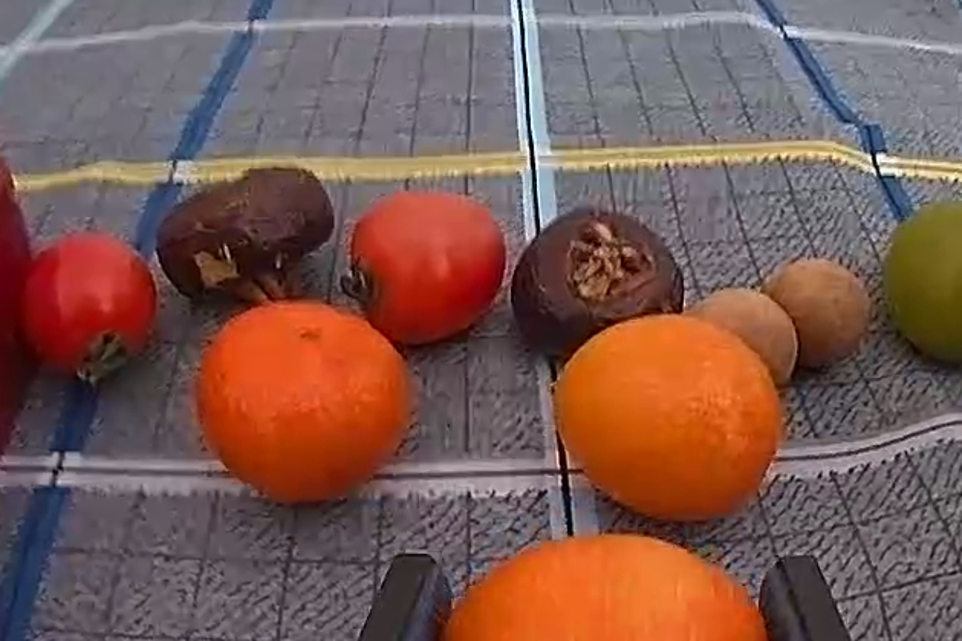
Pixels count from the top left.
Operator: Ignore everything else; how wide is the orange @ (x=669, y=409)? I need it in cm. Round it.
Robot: 4
